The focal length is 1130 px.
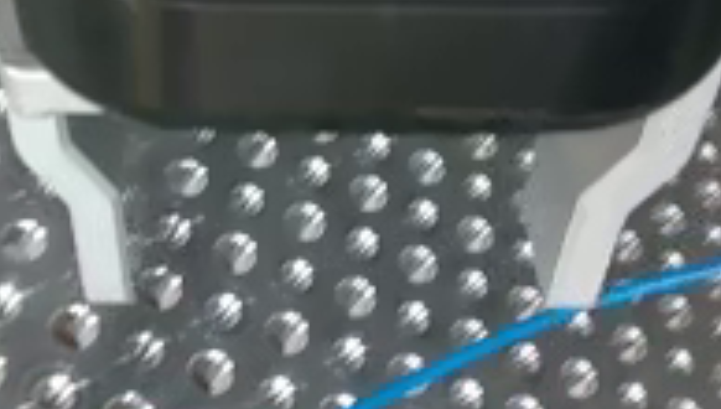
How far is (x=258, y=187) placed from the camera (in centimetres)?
24.0

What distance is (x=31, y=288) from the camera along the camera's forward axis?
20.7cm

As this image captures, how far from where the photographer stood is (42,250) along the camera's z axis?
0.211 metres

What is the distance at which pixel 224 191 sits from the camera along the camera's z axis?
23.6cm

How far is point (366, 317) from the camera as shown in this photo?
0.237m

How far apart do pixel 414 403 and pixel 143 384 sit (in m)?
0.057

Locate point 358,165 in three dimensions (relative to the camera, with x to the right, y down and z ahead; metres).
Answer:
(0.000, -0.009, 0.255)

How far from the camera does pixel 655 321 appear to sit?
273 millimetres

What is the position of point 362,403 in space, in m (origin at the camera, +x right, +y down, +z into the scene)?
(0.000, 0.039, 0.223)

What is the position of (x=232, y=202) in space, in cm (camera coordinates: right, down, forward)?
(-2.7, 0.0, 23.5)

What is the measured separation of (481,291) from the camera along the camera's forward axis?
0.834 ft

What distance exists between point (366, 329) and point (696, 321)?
9.0 centimetres

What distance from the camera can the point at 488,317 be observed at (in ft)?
0.826

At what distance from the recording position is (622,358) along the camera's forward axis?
26.3 centimetres
